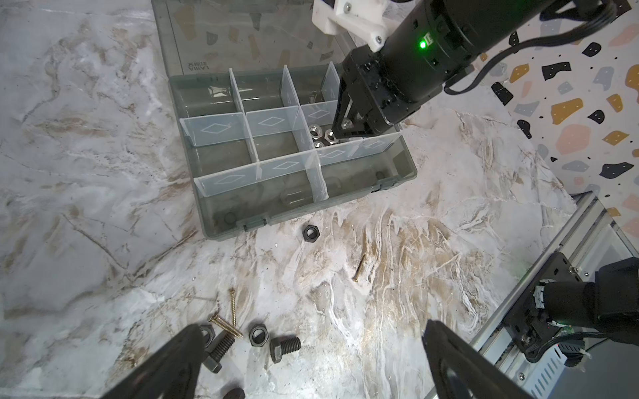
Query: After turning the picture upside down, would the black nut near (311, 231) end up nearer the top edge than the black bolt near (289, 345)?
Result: No.
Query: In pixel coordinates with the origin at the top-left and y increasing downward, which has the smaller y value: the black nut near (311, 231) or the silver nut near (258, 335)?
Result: The black nut.
